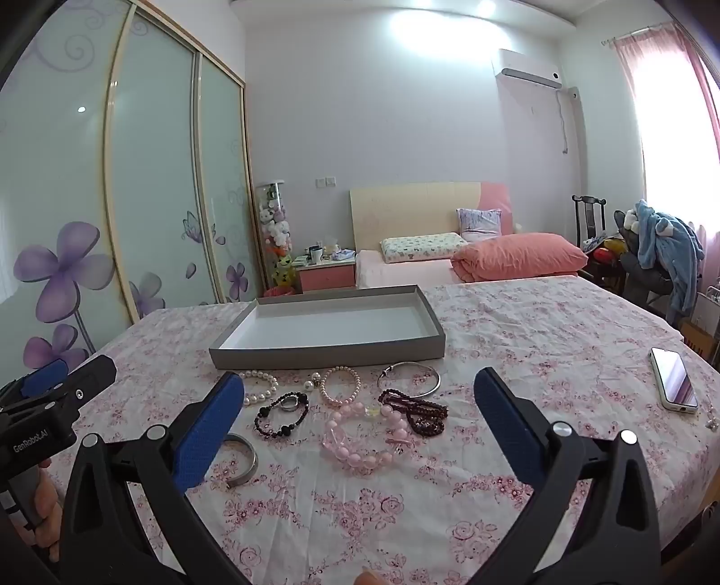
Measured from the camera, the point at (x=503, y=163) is 220 cm away.
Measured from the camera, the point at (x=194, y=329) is 50 cm away.
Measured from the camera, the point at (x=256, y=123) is 208 cm away.
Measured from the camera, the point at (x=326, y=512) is 16 cm away.
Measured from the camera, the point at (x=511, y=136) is 211 cm away.
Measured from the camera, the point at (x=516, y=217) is 236 cm away.
